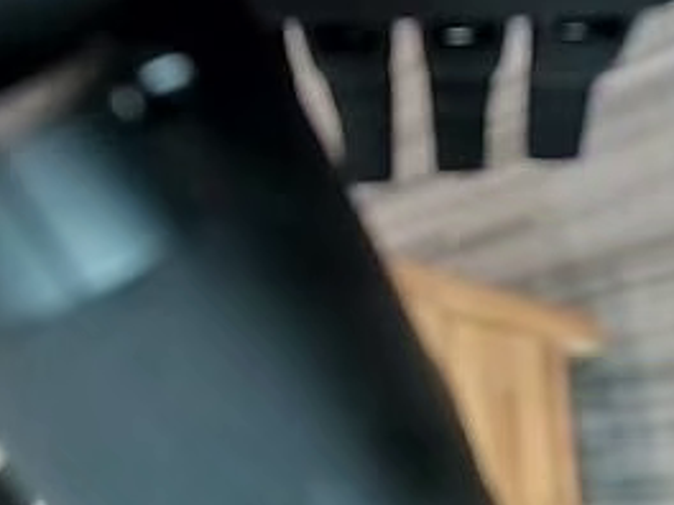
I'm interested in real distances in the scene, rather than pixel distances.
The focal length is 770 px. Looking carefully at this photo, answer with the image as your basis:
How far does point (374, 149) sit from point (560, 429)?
24.76 inches

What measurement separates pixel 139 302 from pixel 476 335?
2.026ft

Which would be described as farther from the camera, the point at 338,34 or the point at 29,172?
the point at 338,34

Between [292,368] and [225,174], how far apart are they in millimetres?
19

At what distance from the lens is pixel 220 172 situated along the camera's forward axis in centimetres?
6.6

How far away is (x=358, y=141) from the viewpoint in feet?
0.438

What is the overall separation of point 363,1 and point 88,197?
36 mm

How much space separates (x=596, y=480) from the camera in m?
0.825

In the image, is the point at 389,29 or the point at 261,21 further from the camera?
the point at 389,29

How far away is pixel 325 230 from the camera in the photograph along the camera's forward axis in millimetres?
74

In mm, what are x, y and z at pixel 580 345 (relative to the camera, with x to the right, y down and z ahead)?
(242, 94, 753)

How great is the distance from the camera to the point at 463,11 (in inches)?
3.16

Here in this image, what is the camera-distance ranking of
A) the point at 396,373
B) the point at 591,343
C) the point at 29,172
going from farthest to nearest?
1. the point at 591,343
2. the point at 396,373
3. the point at 29,172

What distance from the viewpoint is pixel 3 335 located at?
0.065 metres

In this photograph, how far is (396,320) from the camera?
8.1 cm

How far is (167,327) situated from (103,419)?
0.033ft

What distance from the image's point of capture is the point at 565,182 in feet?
3.056

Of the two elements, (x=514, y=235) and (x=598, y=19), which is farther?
(x=514, y=235)

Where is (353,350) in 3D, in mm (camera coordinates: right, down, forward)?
(2, 9, 75)

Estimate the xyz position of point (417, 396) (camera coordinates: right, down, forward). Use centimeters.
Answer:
(0.8, 1.5, 8.2)

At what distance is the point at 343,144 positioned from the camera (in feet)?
0.442

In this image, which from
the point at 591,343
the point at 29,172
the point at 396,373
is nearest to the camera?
the point at 29,172

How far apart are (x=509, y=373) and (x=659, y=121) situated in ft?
1.207
